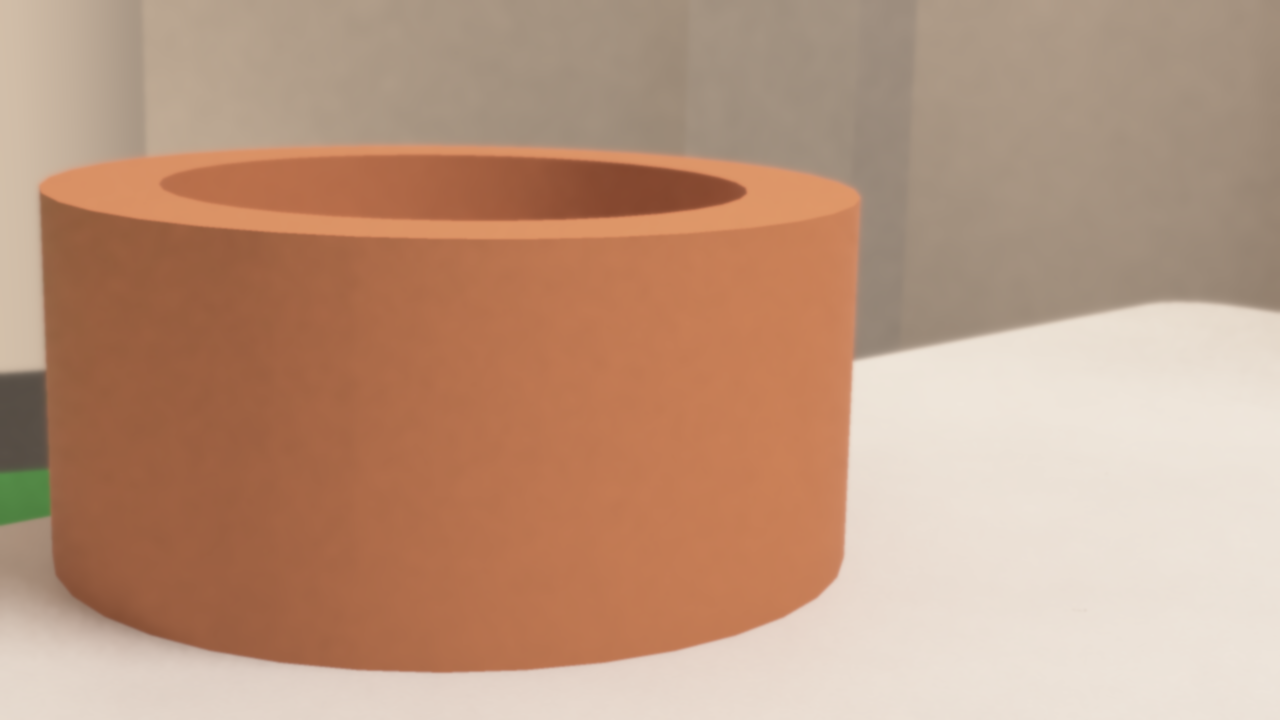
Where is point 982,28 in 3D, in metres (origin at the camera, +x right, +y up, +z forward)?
(0.647, 0.626, 3.719)

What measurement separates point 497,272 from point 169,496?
47mm

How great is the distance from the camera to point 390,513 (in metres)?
0.212

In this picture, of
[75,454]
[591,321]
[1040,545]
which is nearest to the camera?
[591,321]

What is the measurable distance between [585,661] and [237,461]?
44 mm

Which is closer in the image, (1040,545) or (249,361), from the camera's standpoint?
(249,361)

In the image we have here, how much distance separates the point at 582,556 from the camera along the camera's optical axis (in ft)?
0.711

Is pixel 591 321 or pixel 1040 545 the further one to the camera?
pixel 1040 545

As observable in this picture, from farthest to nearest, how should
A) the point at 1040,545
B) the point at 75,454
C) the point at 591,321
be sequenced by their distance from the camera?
the point at 1040,545, the point at 75,454, the point at 591,321

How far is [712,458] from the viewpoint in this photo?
0.223m

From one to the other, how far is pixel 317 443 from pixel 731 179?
0.082m

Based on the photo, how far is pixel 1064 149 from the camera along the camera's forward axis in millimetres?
3643

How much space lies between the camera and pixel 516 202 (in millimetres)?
296

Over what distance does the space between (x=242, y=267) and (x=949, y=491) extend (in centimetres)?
12.7

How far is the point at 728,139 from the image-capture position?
128.26 inches

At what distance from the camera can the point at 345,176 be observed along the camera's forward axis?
290 mm

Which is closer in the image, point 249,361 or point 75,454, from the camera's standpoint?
point 249,361

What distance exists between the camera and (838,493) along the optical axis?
0.819ft

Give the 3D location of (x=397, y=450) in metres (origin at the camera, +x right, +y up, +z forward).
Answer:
(-0.026, -0.010, 0.211)

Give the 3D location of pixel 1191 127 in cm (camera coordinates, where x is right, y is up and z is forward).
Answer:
(97.4, 41.0, 347.6)

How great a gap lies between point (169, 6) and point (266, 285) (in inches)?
210.06

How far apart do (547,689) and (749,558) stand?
32mm

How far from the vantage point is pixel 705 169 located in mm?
282
